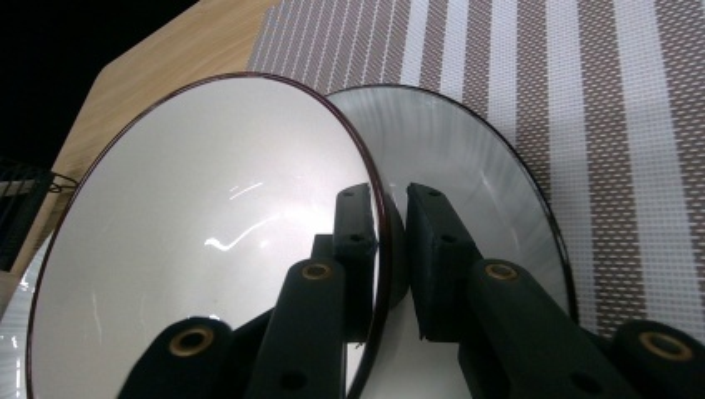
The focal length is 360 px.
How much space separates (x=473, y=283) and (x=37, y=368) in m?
0.147

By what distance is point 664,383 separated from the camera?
0.048 meters

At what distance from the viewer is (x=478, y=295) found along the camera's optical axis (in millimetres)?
66

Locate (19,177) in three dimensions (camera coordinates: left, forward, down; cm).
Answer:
(39.0, 42.1, -2.5)

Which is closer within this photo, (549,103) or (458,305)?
(458,305)

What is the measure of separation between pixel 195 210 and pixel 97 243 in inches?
1.76

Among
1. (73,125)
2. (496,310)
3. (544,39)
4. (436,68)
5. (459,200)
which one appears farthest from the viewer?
(73,125)

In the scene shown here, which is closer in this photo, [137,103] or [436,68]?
[436,68]

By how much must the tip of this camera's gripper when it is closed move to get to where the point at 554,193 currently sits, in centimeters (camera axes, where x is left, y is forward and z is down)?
(-6.1, 1.1, -0.8)

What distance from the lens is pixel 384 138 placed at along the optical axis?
15.6cm

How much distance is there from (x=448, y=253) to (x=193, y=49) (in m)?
0.408

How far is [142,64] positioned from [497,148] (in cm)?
52.7

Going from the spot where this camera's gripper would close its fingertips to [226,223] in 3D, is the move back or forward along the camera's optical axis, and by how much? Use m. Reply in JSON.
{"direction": "forward", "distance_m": 0.066}

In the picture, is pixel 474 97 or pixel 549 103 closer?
pixel 549 103

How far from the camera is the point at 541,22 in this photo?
151mm

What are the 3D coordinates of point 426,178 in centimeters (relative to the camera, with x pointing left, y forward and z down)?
(-2.9, 14.2, -0.8)

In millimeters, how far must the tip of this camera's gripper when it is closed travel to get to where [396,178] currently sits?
43

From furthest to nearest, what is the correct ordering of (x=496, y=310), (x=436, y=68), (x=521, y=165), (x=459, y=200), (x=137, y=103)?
(x=137, y=103) > (x=436, y=68) > (x=459, y=200) > (x=521, y=165) > (x=496, y=310)

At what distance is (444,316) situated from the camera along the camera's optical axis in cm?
7.6

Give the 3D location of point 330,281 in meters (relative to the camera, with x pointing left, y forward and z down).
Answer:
(0.004, 0.068, 0.016)

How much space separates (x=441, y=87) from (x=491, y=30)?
1.31 inches

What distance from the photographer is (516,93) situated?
145 millimetres

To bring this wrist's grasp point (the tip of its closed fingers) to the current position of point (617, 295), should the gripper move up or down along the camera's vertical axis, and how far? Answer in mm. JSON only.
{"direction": "down", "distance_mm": 21}

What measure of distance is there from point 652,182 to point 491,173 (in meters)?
0.047

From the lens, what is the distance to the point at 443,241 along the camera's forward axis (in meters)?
0.074

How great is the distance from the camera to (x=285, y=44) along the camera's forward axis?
0.272m

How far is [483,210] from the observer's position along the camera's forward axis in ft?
0.354
